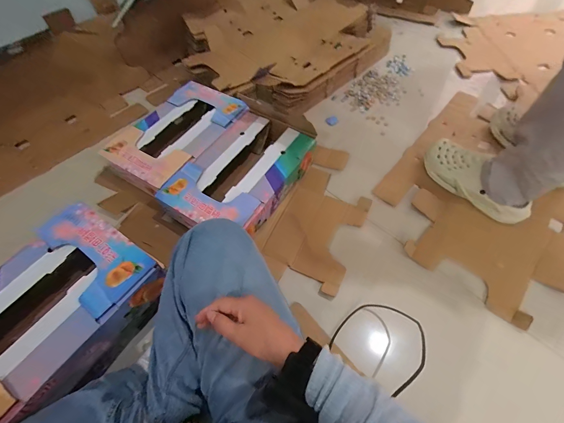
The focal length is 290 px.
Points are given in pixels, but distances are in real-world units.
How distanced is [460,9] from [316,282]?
1495 mm

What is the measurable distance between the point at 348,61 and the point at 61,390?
4.008 ft

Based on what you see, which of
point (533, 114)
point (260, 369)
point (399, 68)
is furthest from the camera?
point (399, 68)

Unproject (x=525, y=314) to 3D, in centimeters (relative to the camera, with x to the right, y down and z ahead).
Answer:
(53.3, 22.6, 64.2)

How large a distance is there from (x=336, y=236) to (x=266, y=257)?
0.641ft

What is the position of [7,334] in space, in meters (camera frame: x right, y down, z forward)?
(-0.499, 0.224, 0.532)

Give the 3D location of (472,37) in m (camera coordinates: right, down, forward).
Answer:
(0.820, -0.749, 1.263)

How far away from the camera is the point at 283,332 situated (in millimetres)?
358

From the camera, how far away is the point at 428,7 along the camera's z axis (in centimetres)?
142.9

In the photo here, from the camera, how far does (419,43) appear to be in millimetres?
1276

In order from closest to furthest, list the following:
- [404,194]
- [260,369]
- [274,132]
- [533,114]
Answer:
[260,369]
[533,114]
[404,194]
[274,132]

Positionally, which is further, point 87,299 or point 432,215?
point 432,215

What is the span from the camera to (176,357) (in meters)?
0.466

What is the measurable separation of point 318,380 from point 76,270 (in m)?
0.533

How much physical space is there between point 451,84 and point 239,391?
4.024 feet

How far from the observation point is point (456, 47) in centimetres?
123.8

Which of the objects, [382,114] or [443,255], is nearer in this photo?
[443,255]

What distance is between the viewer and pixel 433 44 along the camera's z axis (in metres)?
1.264

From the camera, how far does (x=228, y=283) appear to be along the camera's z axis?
0.435 metres

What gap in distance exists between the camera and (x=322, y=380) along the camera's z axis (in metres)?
0.317

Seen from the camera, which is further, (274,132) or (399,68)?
(399,68)

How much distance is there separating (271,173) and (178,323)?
0.444 meters

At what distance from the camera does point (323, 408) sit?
1.033 ft
